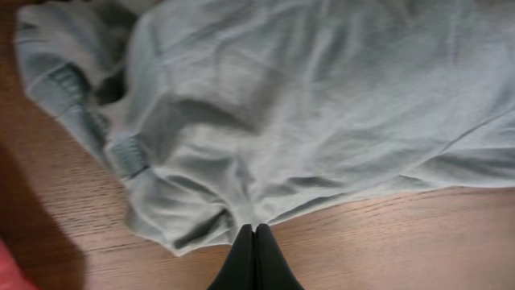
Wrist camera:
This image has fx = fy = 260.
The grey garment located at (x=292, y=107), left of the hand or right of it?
Right
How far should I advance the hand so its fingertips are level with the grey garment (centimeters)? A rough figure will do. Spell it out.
Four centimetres
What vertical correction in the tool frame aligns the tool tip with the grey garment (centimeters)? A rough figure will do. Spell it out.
Up: four centimetres
